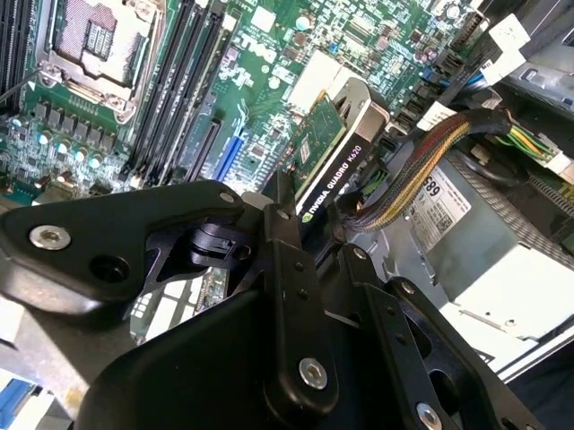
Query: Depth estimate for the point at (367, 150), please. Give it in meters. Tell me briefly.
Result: Approximately 0.12 m.
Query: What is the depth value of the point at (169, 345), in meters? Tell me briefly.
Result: Estimated at 0.06 m.
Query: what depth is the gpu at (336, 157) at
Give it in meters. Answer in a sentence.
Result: The depth is 0.13 m.
